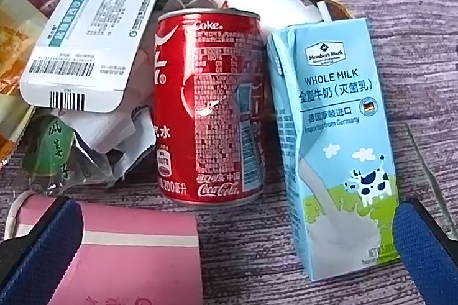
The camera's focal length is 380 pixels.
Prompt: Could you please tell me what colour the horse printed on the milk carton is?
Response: It's a black-and-white cow, not a horse.

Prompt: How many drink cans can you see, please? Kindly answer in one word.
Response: One

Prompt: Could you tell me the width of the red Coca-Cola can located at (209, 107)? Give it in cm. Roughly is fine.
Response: about 5 centimetres

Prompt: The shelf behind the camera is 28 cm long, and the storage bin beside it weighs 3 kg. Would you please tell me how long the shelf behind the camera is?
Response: The shelf behind the camera is 28 cm long.

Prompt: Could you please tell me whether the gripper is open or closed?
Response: The gripper is open.

